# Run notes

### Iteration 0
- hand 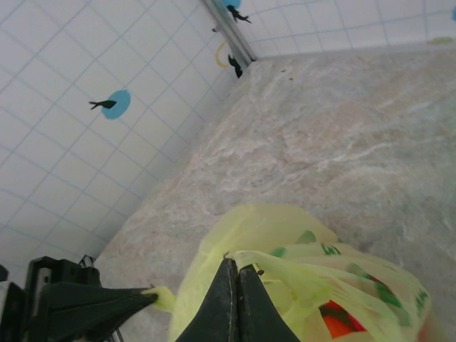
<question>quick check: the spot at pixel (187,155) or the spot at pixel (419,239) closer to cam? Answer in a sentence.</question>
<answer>Comparing how far the spot at pixel (187,155) and the spot at pixel (419,239) are from the camera, the nearer is the spot at pixel (419,239).</answer>
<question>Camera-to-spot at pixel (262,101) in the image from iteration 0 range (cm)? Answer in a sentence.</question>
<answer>The z-distance from the camera to the spot at pixel (262,101) in the image from iteration 0 is 66.9 centimetres.</answer>

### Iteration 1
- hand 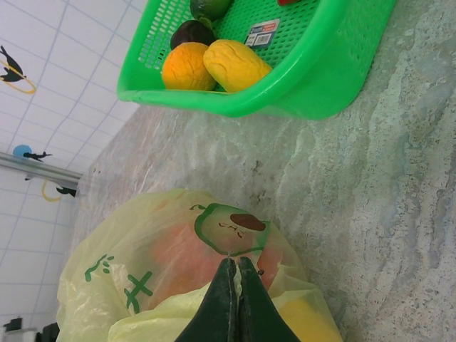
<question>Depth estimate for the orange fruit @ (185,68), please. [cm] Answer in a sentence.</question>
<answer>The camera is separated from the orange fruit @ (185,68) by 33.0 centimetres.</answer>
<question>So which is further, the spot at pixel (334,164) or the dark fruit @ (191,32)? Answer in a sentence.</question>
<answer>As for the spot at pixel (334,164) and the dark fruit @ (191,32), the farther away is the dark fruit @ (191,32).</answer>
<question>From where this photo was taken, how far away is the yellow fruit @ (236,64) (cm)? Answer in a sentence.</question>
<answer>The yellow fruit @ (236,64) appears at a camera distance of 26.7 centimetres.</answer>
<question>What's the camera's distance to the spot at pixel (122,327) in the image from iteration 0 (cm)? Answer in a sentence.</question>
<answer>The spot at pixel (122,327) in the image from iteration 0 sits 50.8 centimetres from the camera.</answer>
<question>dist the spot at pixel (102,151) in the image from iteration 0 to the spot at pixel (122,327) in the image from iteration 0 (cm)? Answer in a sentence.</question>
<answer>The actual distance between the spot at pixel (102,151) in the image from iteration 0 and the spot at pixel (122,327) in the image from iteration 0 is close to 40.5 centimetres.</answer>
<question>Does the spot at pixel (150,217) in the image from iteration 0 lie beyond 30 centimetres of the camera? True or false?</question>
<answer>true</answer>
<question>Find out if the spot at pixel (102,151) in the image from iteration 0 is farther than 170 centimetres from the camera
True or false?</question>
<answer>false</answer>
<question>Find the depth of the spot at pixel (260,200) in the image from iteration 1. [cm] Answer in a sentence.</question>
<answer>The camera sees the spot at pixel (260,200) in the image from iteration 1 at a depth of 26.0 centimetres.</answer>
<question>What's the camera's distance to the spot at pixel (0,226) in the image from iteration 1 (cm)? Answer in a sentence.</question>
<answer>The spot at pixel (0,226) in the image from iteration 1 is at a depth of 73.9 centimetres.</answer>
